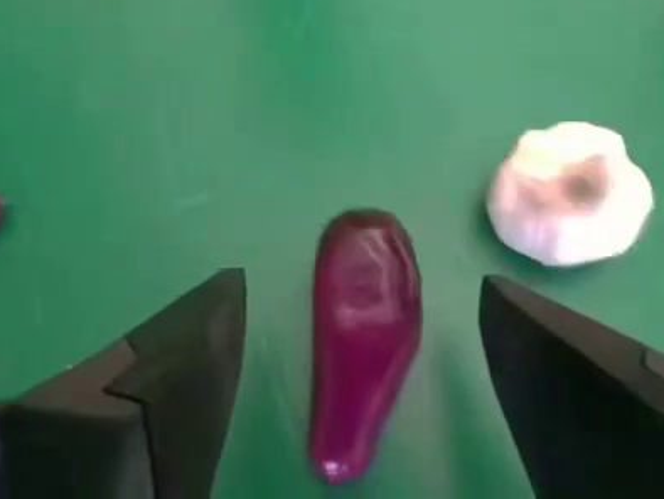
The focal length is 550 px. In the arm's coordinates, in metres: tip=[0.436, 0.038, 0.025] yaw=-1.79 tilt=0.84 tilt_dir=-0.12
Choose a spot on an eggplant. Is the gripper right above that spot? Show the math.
Eggplant: at (363, 334)
Going straight down, the gripper lands at: (369, 298)
Error right in the picture ≈ -0.002 m
Error up in the picture ≈ -0.007 m
Picture right, in the arm's axes = (cos(yaw), sin(yaw)) = (cos(-1.79), sin(-1.79)) = (-0.217, -0.976)
Picture up, in the arm's axes = (-sin(yaw), cos(yaw)) = (0.976, -0.217)
Move = error right × picture right + error up × picture up = -0.002 × (-0.217, -0.976) + (-0.007) × (0.976, -0.217) = (-0.006, 0.003) m
New position = tip + move = (0.436, 0.038) + (-0.006, 0.003) = (0.430, 0.041) m
Distance to move = √((-0.006)² + 0.003²) = 0.007 m
Lined up (within 0.02 m)? 0.007 < 0.02, so yes
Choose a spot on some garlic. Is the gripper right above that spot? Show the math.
Garlic: at (570, 194)
Going straight down, the gripper lands at: (369, 298)
Error right in the picture ≈ 0.044 m
Error up in the picture ≈ 0.021 m
Picture right, in the arm's axes = (cos(yaw), sin(yaw)) = (cos(-1.79), sin(-1.79)) = (-0.217, -0.976)
Picture up, in the arm's axes = (-sin(yaw), cos(yaw)) = (0.976, -0.217)
Move = error right × picture right + error up × picture up = 0.044 × (-0.217, -0.976) + 0.021 × (0.976, -0.217) = (0.011, -0.048) m
New position = tip + move = (0.436, 0.038) + (0.011, -0.048) = (0.447, -0.010) m
Distance to move = √(0.011² + (-0.048)²) = 0.049 m
Lined up (within 0.02 m)? 0.049 ≥ 0.02, so no
